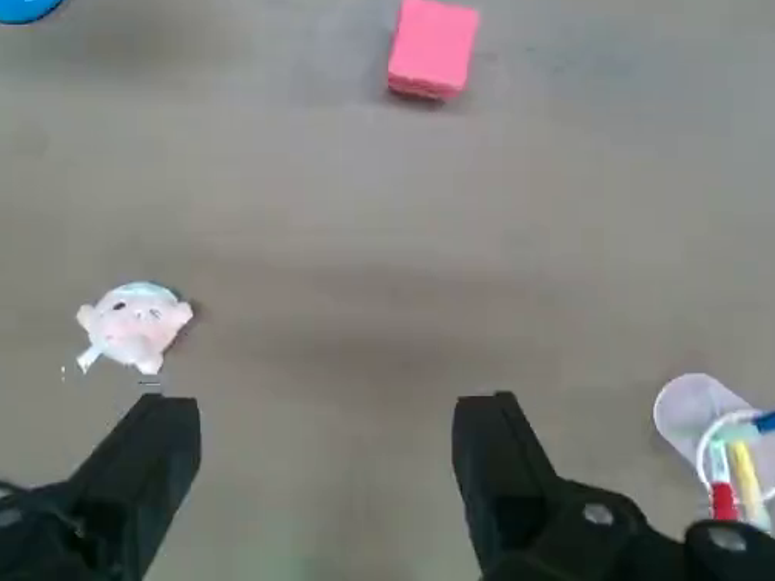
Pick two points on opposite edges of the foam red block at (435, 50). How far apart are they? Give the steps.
Physical size ~ 6.1 cm
Opposite edges: (393, 42), (470, 57)
Size in pixels = sqrt((470 - 393)**2 + (57 - 42)**2) = 78 px
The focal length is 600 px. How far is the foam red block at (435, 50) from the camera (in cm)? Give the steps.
Distance = focal length * physical size / size in pixels = 600 * 6.1 / 78 = 46.9 cm
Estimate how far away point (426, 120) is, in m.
0.593
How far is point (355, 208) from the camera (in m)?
0.606
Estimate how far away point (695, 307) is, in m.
0.618
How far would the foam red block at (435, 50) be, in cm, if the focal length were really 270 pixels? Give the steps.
Distance = focal length * physical size / size in pixels = 270 * 6.1 / 78 = 21.1 cm
